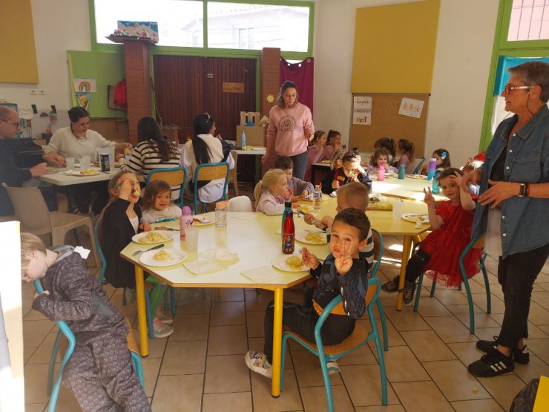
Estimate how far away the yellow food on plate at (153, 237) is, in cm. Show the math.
Edges: (139, 241), (165, 236)
Actual span ≈ 16.3 cm
Span in the image = √((165 - 139)² + (241 - 236)²) = 26 px
Focal length ≈ 410 px
Depth = focal length × actual span / span in the image = 410 × 16.3 / 26 = 257.0 cm
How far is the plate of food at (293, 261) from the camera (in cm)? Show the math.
Edges: (272, 265), (303, 262)
Actual span ≈ 16.5 cm
Span in the image = √((303 - 272)² + (265 - 262)²) = 31 px
Depth = focal length × actual span / span in the image = 410 × 16.5 / 31 = 218.2 cm
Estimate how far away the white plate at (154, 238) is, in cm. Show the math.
Edges: (132, 237), (173, 237)
Actual span ≈ 24.9 cm
Span in the image = 173 - 132 = 41 px
Depth = focal length × actual span / span in the image = 410 × 24.9 / 41 = 249.0 cm
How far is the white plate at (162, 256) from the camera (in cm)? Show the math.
Edges: (138, 257), (186, 257)
Actual span ≈ 26.1 cm
Span in the image = 186 - 138 = 48 px
Depth = focal length × actual span / span in the image = 410 × 26.1 / 48 = 222.9 cm
